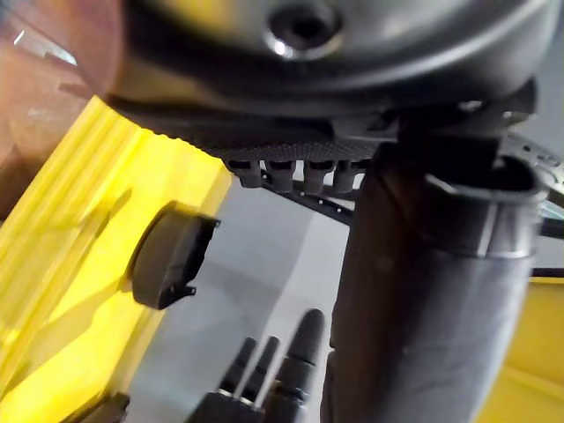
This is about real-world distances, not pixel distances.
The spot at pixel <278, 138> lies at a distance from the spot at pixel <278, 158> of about 0.016 m.
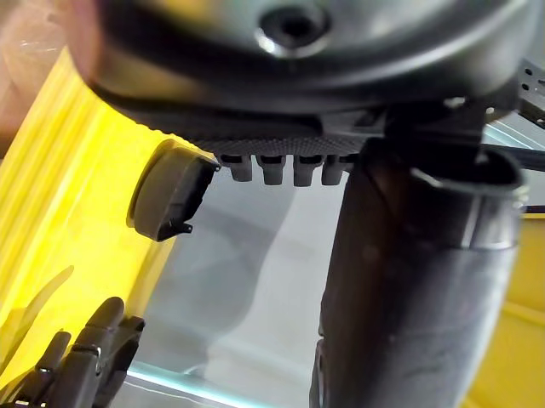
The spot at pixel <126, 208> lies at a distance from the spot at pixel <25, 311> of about 0.152 m.
